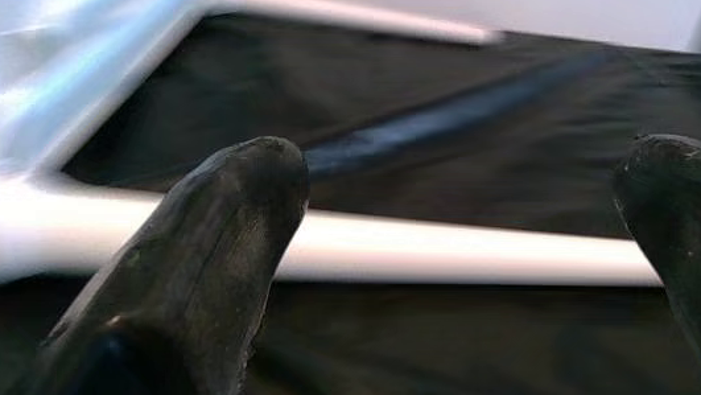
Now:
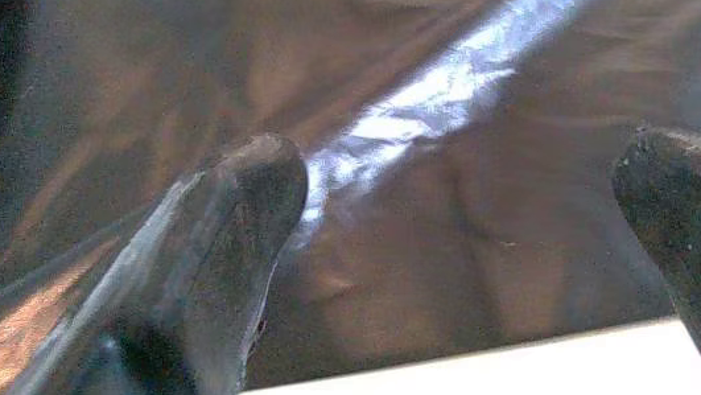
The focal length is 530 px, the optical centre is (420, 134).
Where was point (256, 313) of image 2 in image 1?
on the gripper
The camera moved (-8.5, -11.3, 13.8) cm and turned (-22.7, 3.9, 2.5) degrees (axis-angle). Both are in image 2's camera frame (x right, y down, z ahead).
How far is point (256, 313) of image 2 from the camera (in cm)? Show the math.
Same point in image 1: it moves with the camera, so can't triangulate
Depth by eye ≈ 8.3 cm
